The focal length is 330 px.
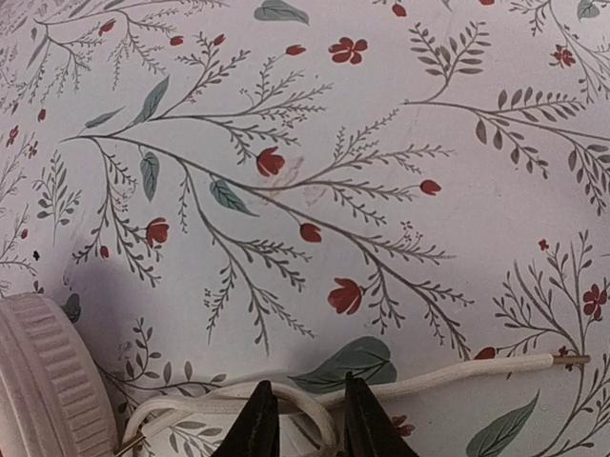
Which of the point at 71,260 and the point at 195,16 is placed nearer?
the point at 71,260

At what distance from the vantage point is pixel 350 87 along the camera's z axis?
12.0cm

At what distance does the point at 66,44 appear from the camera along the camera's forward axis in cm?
17.4

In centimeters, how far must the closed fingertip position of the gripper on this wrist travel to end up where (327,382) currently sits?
0.8

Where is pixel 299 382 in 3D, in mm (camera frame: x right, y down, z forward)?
(-2, 52, 100)

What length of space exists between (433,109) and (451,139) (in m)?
0.014

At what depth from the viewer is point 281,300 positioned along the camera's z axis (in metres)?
0.107

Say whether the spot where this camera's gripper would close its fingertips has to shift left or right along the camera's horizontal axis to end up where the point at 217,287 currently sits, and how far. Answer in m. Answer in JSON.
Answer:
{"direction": "left", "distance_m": 0.033}

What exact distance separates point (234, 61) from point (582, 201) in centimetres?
16.0

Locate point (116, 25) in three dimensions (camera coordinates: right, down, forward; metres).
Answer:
(-0.127, -0.135, 0.163)

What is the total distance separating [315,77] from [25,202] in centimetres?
17.9

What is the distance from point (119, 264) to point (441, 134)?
13.9 centimetres

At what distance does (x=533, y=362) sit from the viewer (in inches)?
3.42

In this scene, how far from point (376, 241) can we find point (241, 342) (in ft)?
0.189

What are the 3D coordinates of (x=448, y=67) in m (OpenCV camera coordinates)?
(0.059, -0.066, 0.115)

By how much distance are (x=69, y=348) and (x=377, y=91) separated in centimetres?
15.3

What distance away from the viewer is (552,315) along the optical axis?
0.292 ft

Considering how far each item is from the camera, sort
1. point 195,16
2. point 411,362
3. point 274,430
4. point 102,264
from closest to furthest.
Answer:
point 274,430, point 411,362, point 102,264, point 195,16

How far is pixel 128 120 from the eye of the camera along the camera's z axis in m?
0.138

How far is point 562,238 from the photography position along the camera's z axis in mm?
94

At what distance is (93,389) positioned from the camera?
89 mm

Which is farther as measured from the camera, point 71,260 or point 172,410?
point 71,260

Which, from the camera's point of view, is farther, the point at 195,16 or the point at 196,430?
the point at 195,16

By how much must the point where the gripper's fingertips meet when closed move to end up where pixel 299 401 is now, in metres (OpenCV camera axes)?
(-0.004, 0.004, 0.002)

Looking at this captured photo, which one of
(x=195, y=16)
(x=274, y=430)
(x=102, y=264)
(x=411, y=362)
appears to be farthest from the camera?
(x=195, y=16)

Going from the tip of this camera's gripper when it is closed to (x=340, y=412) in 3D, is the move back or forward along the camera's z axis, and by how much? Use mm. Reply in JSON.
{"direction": "back", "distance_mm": 22}

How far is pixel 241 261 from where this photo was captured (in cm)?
11.2
